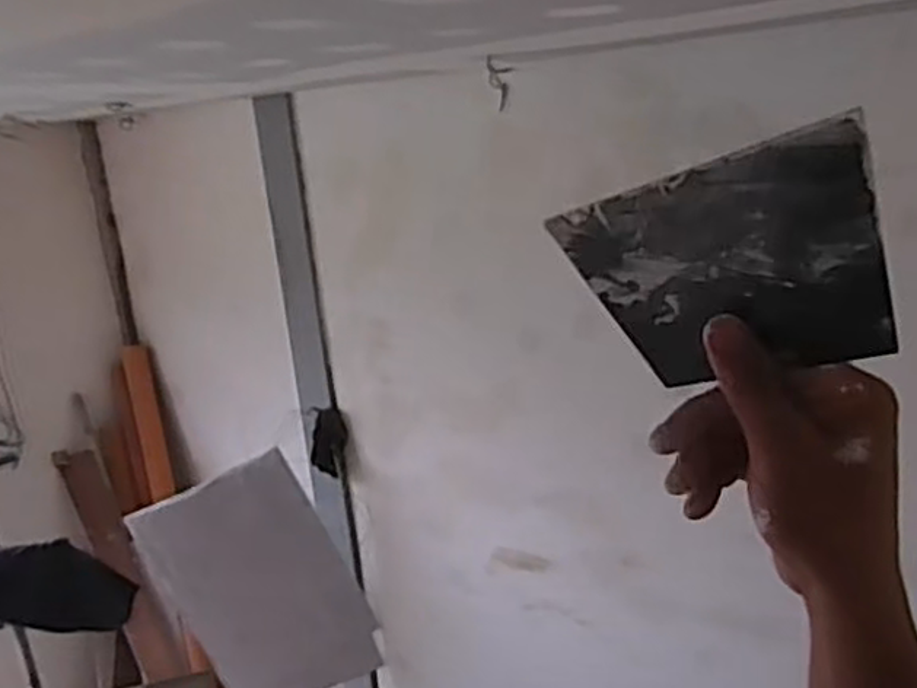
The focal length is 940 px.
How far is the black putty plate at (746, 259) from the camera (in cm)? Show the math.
Edge pixels: (546, 231), (863, 120)
Actual size ≈ 14.0 cm
Size in pixels = sqrt((863 - 546)^2 + (231 - 120)^2) = 336 px
Distance from the camera = focal length * actual size / size in pixels = 940 * 14.0 / 336 = 39.2 cm
